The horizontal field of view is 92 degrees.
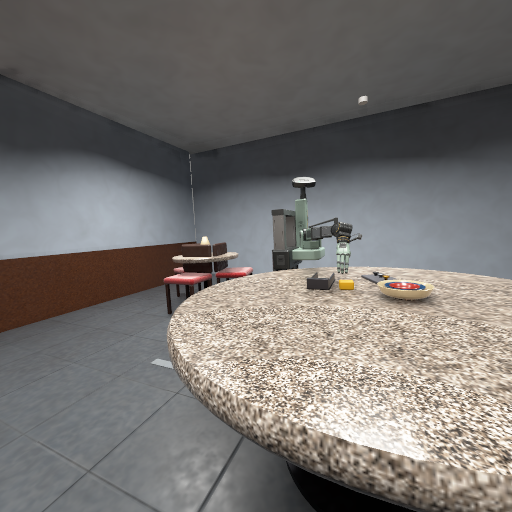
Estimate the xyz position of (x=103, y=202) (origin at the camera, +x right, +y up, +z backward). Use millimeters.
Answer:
(-2667, 936, -4266)

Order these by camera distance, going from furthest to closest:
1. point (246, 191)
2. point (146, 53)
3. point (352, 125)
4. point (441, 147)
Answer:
point (246, 191)
point (352, 125)
point (441, 147)
point (146, 53)

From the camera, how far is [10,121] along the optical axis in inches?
124.26

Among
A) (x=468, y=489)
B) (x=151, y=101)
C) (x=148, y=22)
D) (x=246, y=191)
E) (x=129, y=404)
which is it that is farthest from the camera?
(x=246, y=191)

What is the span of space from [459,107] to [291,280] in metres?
4.976

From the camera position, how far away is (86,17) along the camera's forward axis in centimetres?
234.6

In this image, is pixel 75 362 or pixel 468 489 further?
pixel 75 362

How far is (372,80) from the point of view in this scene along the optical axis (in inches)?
141.80

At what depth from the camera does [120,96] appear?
3.687 metres

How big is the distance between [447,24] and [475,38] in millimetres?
556

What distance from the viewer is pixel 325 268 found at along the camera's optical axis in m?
1.912

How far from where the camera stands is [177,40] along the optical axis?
105.46 inches

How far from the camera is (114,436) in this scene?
1361 mm

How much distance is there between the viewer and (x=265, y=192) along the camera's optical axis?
577.7cm

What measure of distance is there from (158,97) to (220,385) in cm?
447.2

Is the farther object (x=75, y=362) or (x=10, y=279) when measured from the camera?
(x=10, y=279)

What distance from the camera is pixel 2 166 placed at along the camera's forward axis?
3086mm

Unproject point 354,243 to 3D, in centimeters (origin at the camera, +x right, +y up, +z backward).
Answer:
(205.8, 26.1, -509.8)

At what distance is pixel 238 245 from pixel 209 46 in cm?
405.4

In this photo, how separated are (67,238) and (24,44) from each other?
7.670ft

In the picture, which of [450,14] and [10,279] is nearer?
[450,14]

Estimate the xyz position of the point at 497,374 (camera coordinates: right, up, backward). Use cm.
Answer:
(50.0, -24.5, -50.5)

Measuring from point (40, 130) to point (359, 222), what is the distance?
551.1cm
